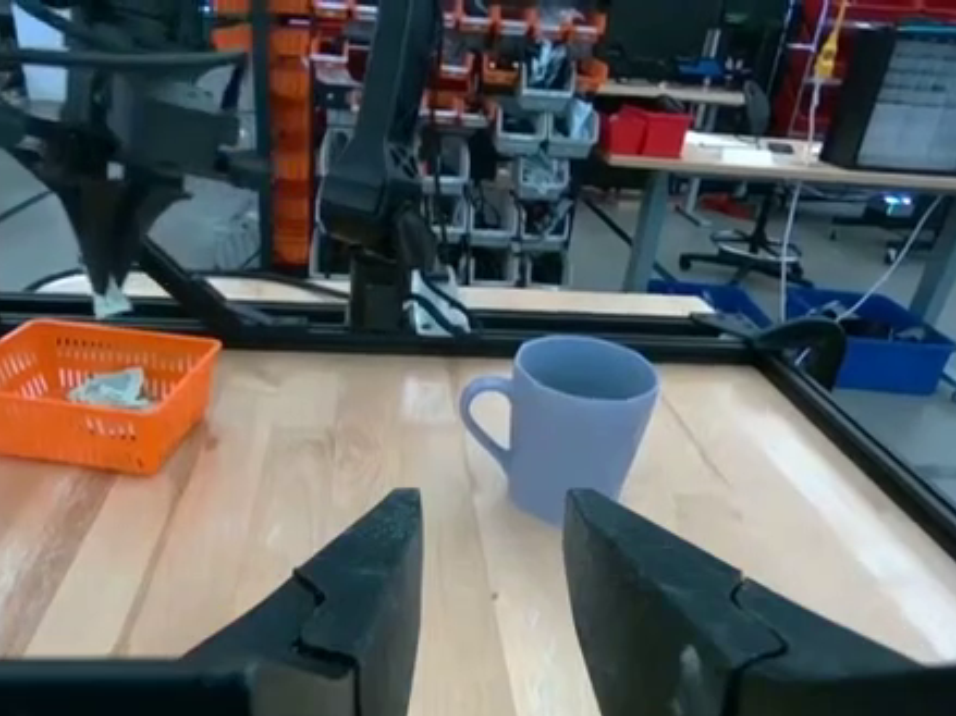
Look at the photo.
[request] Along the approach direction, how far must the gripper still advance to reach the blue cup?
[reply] In the gripper's forward direction, the gap from the tips to the blue cup measures 27.5 centimetres.
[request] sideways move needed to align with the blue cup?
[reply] Taken left-right from the claw, the blue cup is located 9.2 centimetres right.
